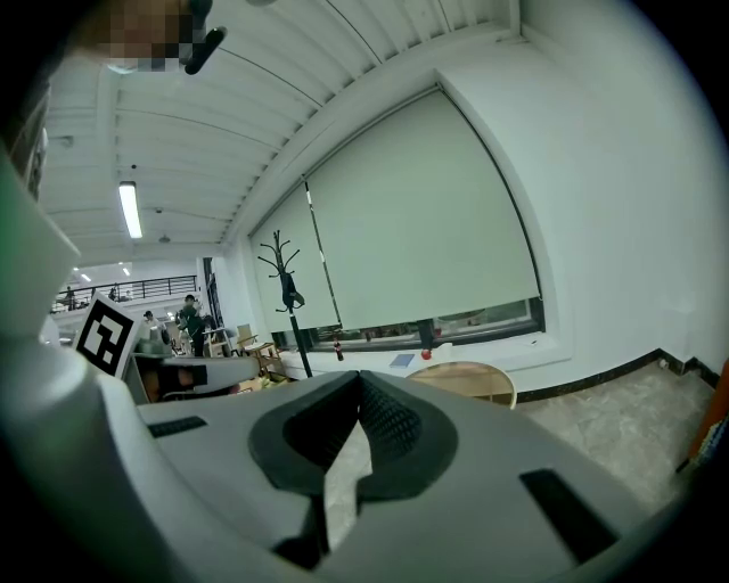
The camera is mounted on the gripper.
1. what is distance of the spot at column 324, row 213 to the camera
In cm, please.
Roughly 174.8 cm from the viewpoint.
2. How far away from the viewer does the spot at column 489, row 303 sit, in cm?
104.0 cm from the camera.
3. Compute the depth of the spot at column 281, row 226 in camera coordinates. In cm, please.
About 220.2 cm from the camera.
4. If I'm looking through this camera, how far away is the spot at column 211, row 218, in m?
Estimated at 2.303 m.
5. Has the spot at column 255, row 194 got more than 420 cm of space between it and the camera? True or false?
false
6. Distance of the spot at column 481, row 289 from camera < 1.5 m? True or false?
true
